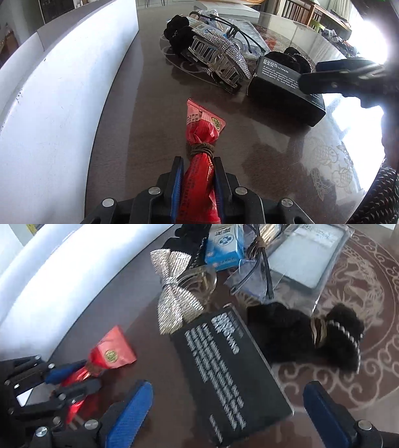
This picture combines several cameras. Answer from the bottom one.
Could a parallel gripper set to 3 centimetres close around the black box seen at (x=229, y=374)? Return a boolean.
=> False
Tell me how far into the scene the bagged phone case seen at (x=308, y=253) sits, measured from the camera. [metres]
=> 0.229
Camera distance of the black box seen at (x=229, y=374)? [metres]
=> 0.141
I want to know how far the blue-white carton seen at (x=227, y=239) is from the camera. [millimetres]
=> 227
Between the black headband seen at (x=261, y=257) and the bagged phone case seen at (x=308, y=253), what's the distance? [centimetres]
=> 7.7
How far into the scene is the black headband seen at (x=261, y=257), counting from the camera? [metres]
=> 0.199
